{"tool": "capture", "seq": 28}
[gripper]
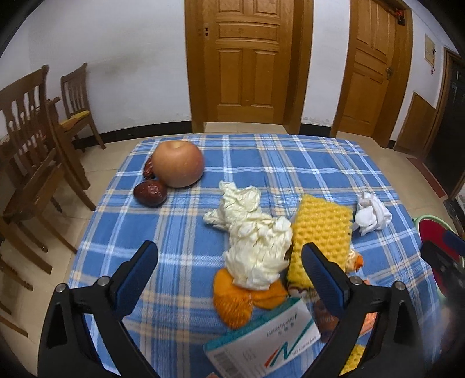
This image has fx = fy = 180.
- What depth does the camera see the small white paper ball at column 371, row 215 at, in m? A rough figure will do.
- 0.17 metres
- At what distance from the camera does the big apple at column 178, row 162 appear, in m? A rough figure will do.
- 0.22 metres
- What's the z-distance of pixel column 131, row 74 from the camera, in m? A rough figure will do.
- 1.07 metres
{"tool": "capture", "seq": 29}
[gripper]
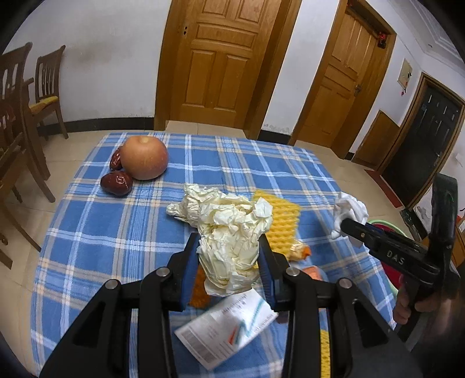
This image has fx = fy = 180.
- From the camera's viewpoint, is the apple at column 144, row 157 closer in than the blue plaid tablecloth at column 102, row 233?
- nope
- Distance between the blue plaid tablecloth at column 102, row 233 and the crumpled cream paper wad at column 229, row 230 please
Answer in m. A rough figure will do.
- 0.18 metres
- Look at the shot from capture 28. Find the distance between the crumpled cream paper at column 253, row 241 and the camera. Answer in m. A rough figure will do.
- 0.14 metres
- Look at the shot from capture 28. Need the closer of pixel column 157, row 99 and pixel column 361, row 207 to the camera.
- pixel column 361, row 207
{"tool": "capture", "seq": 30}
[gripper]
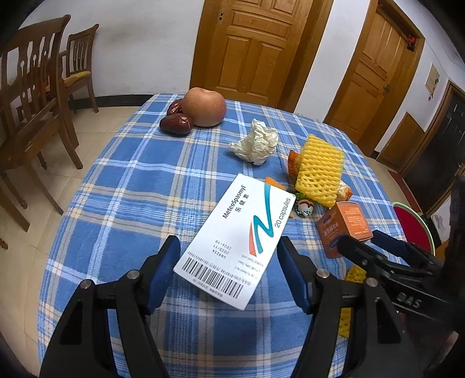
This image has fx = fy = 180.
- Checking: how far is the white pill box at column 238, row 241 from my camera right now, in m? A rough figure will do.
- 0.10 metres
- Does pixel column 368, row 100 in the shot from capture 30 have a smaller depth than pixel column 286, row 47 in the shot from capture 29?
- nope
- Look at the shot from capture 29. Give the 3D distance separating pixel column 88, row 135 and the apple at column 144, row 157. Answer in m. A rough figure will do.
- 1.65 metres
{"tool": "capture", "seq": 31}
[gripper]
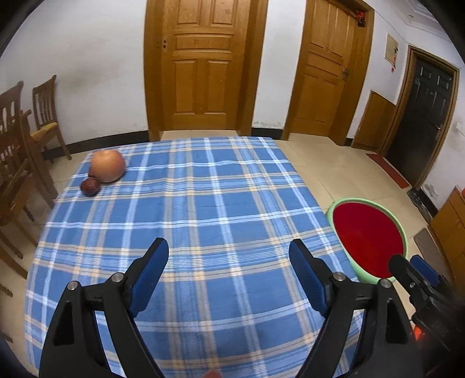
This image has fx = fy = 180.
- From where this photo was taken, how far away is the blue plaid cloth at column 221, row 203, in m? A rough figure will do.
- 0.29 metres
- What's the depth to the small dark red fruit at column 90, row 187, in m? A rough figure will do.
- 0.26 metres
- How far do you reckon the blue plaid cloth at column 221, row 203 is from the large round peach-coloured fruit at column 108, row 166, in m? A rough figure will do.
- 0.23 metres
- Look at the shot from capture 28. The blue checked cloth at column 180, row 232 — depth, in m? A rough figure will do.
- 0.20 metres
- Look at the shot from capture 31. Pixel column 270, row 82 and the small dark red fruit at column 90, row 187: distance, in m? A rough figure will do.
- 1.57 metres
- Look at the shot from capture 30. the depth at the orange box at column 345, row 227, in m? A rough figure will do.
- 0.15 metres
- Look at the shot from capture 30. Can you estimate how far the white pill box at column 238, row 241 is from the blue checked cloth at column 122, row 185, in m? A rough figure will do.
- 0.15 metres
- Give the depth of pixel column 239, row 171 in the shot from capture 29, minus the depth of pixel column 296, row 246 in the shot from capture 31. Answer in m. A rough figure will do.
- 0.22 metres
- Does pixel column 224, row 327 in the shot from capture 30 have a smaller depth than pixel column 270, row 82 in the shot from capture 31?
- yep
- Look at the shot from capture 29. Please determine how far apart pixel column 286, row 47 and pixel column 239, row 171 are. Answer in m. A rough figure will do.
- 1.42 metres
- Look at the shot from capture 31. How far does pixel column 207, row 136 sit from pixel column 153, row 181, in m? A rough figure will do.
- 1.45 metres
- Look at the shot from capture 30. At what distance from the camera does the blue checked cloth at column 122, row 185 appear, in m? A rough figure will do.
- 0.18 metres
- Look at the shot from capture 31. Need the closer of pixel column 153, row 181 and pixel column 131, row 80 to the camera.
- pixel column 153, row 181
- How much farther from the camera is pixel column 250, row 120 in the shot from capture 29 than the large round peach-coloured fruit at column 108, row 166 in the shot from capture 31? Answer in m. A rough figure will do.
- 1.31 metres
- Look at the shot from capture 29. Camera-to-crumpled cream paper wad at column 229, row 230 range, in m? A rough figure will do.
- 0.10 metres
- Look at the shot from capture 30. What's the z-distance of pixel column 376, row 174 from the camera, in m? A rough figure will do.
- 1.56 metres
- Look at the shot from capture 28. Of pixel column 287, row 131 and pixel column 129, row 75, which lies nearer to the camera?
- pixel column 129, row 75
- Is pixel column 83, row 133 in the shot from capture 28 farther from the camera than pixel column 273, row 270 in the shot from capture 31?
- yep
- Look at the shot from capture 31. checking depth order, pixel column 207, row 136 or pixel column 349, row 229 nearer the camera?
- pixel column 349, row 229
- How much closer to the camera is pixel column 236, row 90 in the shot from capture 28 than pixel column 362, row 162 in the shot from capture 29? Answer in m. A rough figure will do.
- 0.66 metres
